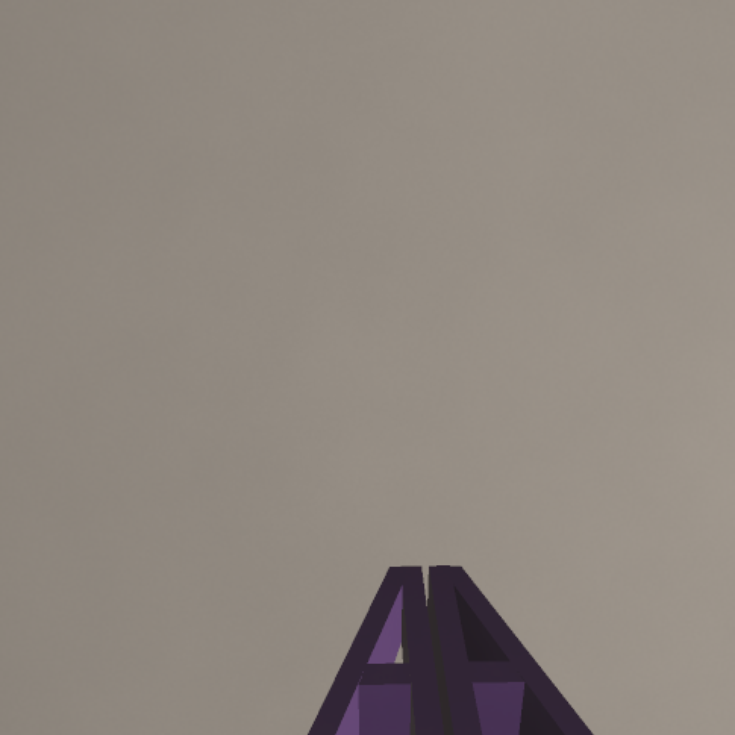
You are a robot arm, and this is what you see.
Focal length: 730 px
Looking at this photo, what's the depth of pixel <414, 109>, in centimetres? 12.3
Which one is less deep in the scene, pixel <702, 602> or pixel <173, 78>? pixel <173, 78>
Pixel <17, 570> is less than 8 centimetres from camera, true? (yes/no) no
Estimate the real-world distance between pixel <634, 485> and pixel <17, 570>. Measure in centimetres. 11.4
